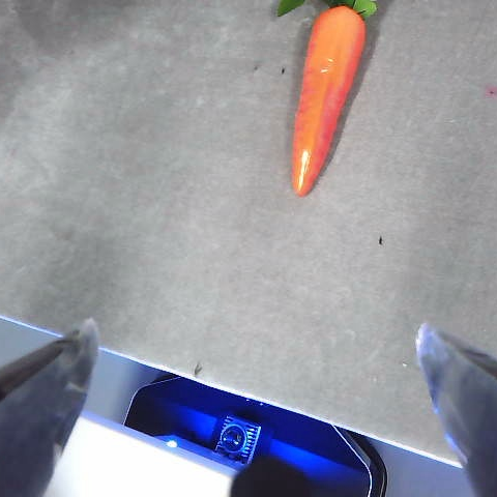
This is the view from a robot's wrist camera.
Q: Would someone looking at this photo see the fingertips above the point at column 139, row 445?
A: Yes.
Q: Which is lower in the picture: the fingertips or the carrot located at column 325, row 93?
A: In the picture, the fingertips appear lower than the carrot located at column 325, row 93.
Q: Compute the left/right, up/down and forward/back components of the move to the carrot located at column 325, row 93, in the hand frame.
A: Go 47 millimetres right, 54 millimetres up and 239 millimetres forward.
